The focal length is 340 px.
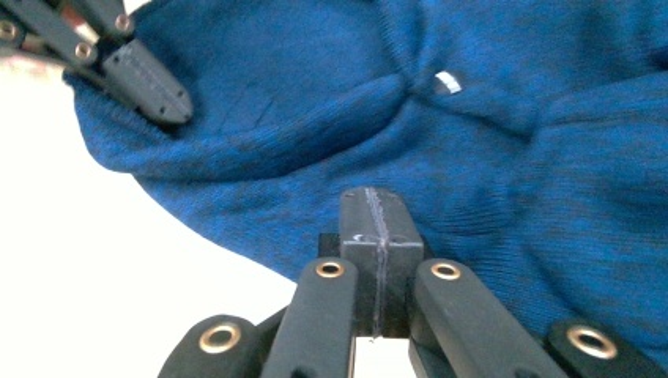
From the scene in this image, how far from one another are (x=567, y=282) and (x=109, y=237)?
190 millimetres

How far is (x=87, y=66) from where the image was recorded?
14.7 cm

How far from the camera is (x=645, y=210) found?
0.424 ft

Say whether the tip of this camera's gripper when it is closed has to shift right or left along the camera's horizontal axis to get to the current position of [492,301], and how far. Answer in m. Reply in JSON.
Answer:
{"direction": "right", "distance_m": 0.020}

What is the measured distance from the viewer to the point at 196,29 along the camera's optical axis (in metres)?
0.214

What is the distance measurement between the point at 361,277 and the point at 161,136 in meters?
0.136

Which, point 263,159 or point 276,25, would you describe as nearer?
point 263,159

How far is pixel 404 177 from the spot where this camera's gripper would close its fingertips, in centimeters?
5.3

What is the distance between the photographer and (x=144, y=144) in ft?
0.531

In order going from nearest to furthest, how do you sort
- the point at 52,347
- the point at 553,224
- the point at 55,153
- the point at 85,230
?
the point at 553,224, the point at 52,347, the point at 85,230, the point at 55,153

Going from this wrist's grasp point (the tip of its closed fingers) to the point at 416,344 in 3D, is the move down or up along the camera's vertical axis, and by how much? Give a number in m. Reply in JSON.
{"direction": "down", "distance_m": 0.028}

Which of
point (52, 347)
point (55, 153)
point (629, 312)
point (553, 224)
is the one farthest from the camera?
point (55, 153)

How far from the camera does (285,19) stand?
21.1 centimetres

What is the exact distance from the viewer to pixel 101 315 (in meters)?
0.148

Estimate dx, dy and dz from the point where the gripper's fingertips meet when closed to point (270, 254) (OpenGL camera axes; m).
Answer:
(-0.034, -0.020, -0.024)

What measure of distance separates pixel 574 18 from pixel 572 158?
0.087 m

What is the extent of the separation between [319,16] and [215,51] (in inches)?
2.64

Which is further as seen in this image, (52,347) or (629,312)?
(52,347)

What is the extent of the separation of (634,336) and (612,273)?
0.096 feet

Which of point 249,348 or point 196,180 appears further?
point 196,180

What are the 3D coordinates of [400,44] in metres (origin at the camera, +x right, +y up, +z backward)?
(0.036, 0.077, -0.184)

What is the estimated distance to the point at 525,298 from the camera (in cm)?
11.1

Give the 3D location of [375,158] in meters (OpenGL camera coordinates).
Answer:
(0.020, 0.014, -0.163)

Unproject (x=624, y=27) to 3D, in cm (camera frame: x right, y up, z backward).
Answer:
(14.2, 7.9, -16.7)

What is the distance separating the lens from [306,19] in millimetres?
209

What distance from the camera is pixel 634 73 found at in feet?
0.530

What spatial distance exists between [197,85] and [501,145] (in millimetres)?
168
